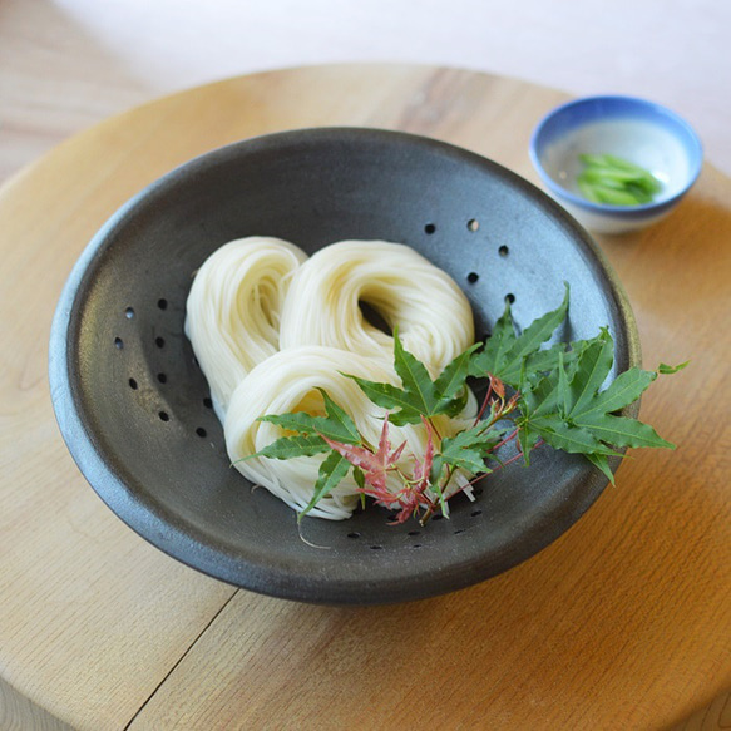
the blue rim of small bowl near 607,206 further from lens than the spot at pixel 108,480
yep
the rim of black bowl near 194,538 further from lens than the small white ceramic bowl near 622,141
nope
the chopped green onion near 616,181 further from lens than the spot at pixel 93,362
yep
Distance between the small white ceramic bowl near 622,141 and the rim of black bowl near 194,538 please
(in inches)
Roughly 14.2 in in a straight line.
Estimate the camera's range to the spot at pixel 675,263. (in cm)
That's 65.1 cm.
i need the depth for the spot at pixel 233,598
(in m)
Somewhere near 0.542 m.
